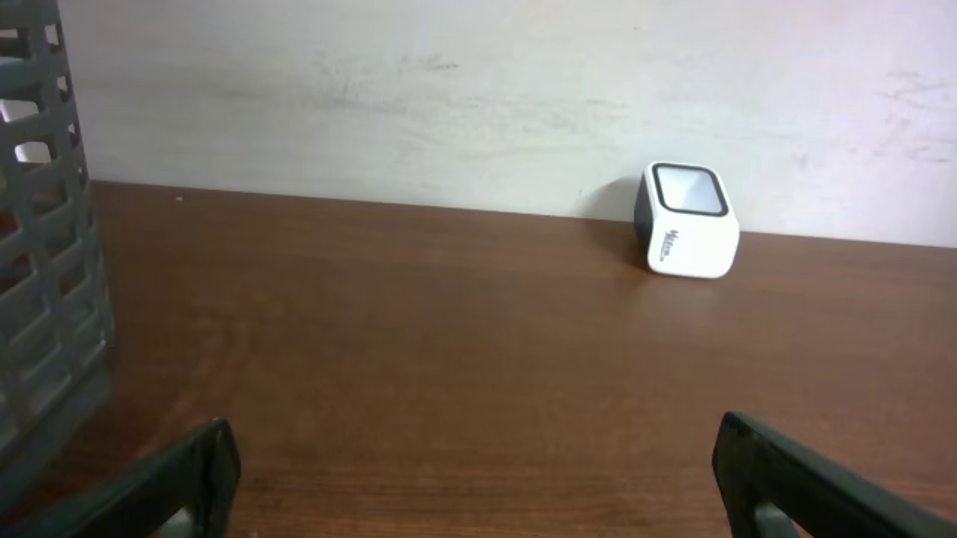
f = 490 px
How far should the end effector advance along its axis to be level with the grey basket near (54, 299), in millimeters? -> 143 mm from the fingertips.
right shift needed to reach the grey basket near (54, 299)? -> no
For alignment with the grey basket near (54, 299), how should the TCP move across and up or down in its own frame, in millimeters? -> Move the gripper 218 mm to the left and 50 mm down.
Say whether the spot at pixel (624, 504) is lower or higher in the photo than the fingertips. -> In the photo, the spot at pixel (624, 504) appears lower than the fingertips.
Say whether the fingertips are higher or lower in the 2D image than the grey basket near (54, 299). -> The fingertips are lower in the 2D image.
